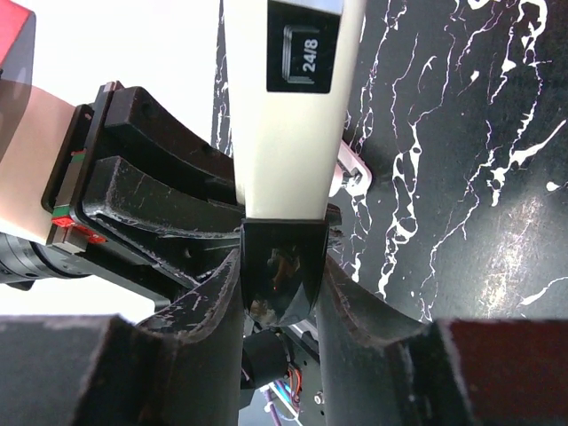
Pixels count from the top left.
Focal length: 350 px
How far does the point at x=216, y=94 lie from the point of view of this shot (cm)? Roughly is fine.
It's roughly 55 cm from the lens.

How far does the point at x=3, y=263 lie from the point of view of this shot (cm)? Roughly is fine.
It's roughly 17 cm from the lens.

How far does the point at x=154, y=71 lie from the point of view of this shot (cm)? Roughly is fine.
It's roughly 53 cm from the lens.

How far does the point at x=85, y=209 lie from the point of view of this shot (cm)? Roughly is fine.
It's roughly 12 cm from the lens.

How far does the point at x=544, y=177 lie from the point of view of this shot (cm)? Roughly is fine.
It's roughly 21 cm from the lens.

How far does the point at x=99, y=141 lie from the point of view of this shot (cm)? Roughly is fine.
It's roughly 13 cm from the lens.

